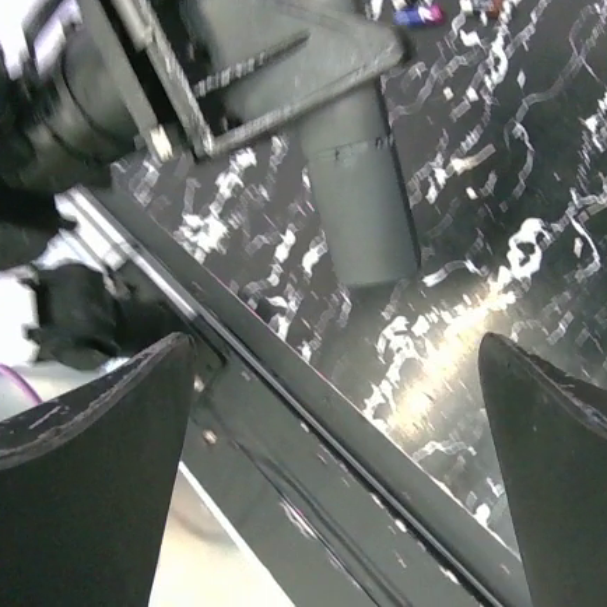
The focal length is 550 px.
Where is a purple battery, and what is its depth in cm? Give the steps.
Position in the image: (425, 16)
Edge pixels: (394, 18), (443, 14)
Size in pixels = √((443 - 394)² + (18 - 14)²) = 49 px
Actual size ≈ 4.4 cm
Distance from the camera = focal length × actual size / size in pixels = 550 × 4.4 / 49 = 49.4 cm
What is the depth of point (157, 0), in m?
0.204
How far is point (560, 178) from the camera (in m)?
0.395
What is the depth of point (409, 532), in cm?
41.2
